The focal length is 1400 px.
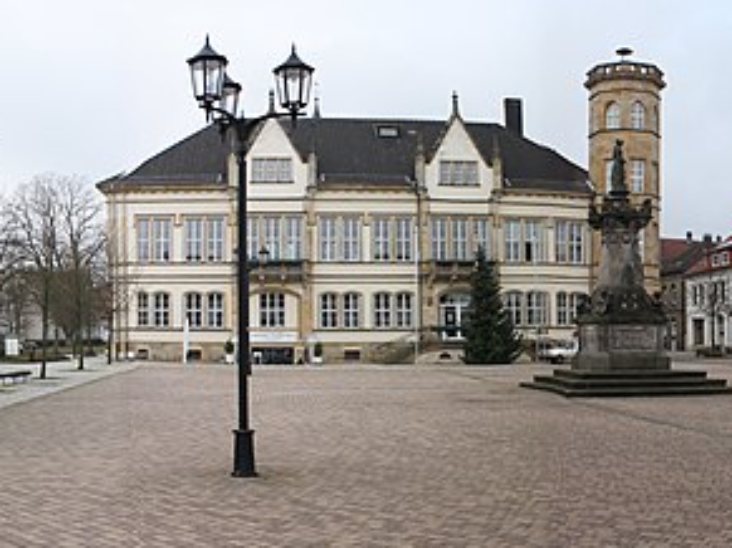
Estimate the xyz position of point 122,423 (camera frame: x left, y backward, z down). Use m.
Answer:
(3.80, -21.62, 2.33)

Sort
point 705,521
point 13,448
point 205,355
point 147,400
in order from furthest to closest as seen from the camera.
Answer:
1. point 205,355
2. point 147,400
3. point 13,448
4. point 705,521

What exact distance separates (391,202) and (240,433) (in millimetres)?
52883

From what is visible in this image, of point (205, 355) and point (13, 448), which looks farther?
point (205, 355)

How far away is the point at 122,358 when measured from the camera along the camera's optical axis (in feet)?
214

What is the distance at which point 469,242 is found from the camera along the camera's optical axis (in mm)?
67197

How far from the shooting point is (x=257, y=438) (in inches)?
733

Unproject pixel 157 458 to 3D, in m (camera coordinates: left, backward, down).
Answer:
(2.35, -15.67, 2.08)

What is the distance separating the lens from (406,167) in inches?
2682

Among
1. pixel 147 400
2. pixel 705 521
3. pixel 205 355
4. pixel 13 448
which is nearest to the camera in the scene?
pixel 705 521

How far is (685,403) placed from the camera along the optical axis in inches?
1046

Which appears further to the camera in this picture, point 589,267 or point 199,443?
point 589,267

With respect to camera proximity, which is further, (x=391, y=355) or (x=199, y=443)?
(x=391, y=355)

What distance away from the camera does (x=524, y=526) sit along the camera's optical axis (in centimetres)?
1045

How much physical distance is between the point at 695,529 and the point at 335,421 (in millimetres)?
12031

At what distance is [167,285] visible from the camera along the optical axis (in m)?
65.5

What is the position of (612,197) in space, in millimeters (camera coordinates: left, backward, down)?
(-5689, -32455, -1774)

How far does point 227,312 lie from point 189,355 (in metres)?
2.65

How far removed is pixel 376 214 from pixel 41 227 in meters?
15.7

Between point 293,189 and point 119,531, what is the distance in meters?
55.7

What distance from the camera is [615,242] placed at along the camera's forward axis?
104 feet

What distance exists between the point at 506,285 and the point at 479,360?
30.2 feet

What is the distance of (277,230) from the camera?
65.9 meters
